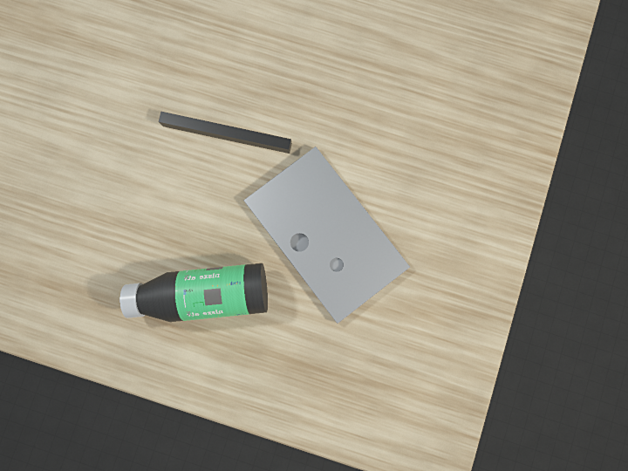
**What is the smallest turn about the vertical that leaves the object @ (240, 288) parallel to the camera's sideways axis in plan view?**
6°

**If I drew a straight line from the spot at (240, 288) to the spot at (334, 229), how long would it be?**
4.1 inches

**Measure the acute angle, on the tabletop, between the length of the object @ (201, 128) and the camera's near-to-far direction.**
79°

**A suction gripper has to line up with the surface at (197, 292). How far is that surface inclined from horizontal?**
4°

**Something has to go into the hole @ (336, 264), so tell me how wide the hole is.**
0.5 inches

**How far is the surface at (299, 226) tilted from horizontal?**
0°

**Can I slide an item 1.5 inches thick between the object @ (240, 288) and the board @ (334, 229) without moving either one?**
no

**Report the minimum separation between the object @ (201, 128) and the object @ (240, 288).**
4.3 inches

